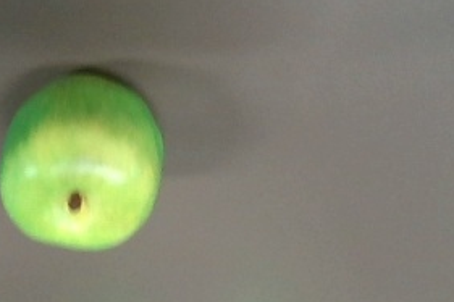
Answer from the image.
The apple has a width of 7.1 cm.
